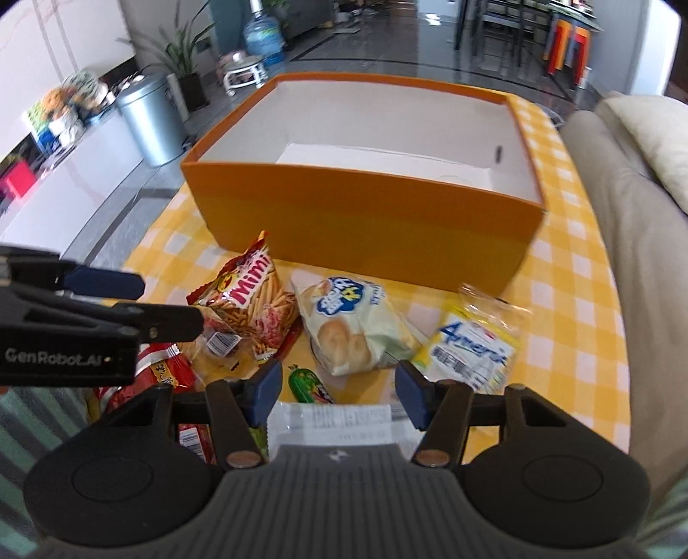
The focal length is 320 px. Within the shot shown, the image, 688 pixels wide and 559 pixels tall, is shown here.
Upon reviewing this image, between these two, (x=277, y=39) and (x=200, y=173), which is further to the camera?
(x=277, y=39)

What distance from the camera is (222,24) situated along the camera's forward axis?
1649 millimetres

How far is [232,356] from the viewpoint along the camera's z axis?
231 millimetres

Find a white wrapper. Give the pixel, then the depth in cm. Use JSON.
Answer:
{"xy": [331, 419], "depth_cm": 19.6}

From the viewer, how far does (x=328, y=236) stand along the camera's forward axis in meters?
0.264

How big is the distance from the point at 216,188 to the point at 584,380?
36.1cm

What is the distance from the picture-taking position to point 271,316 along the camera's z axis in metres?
0.233

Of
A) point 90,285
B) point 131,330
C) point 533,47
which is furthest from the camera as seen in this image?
point 533,47

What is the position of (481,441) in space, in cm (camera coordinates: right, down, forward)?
(10.5, 11.2, 20.3)

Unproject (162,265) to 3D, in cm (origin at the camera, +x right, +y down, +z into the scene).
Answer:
(-19.6, -2.7, 32.1)

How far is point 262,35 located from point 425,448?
8.212 feet

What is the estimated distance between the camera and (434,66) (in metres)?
1.742

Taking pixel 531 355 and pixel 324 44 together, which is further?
pixel 324 44

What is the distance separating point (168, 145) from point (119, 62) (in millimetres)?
697

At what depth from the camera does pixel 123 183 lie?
1.192 metres

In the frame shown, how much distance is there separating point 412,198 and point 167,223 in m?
0.304

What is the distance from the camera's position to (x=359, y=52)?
1964 mm

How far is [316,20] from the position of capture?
233.9cm
